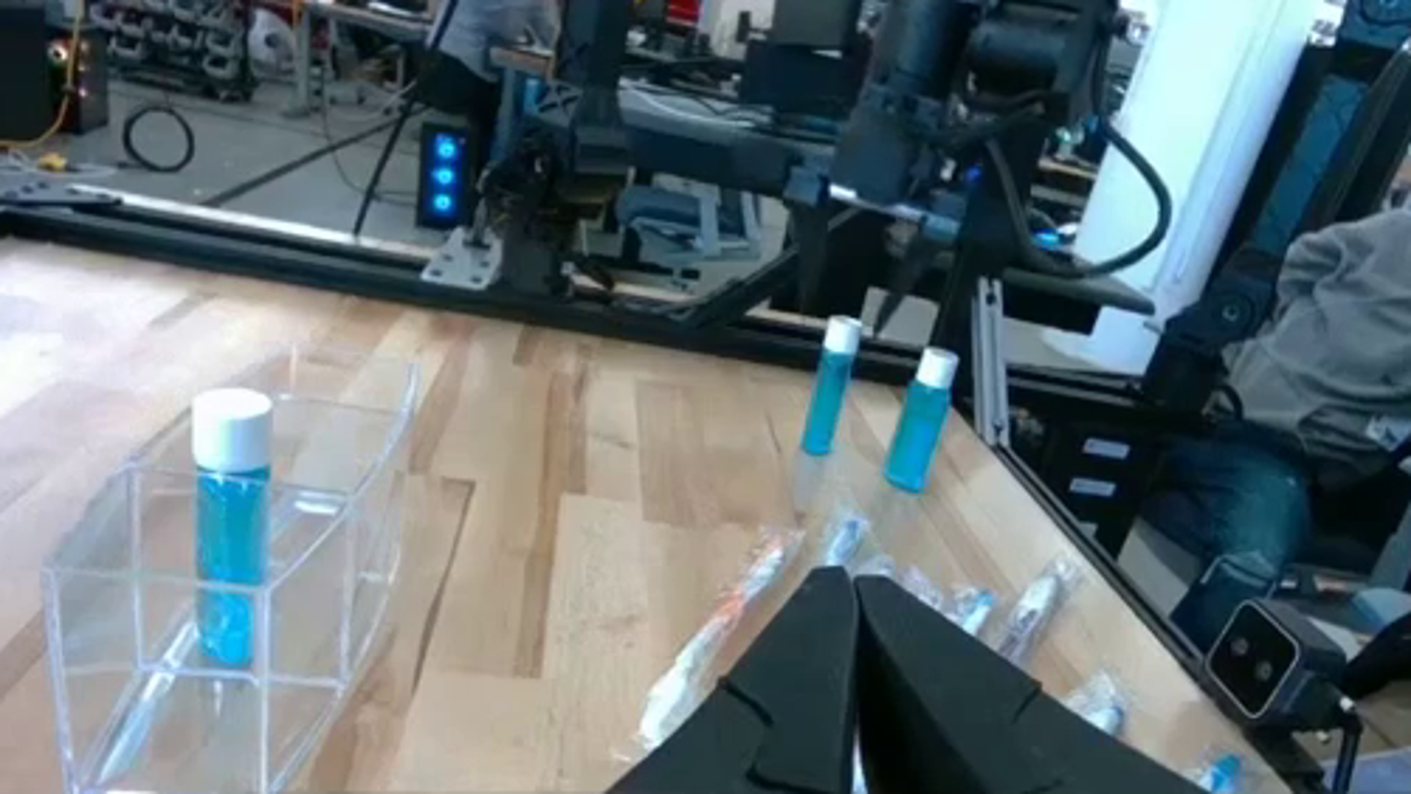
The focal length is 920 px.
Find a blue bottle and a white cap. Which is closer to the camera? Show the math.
Blue bottle: at (846, 328), depth ≈ 59.1 cm
White cap: at (232, 412), depth ≈ 29.2 cm
Depths: 29.2 < 59.1
Closer: white cap
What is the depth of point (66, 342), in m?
0.511
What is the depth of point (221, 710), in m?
0.300
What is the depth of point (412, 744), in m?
0.305
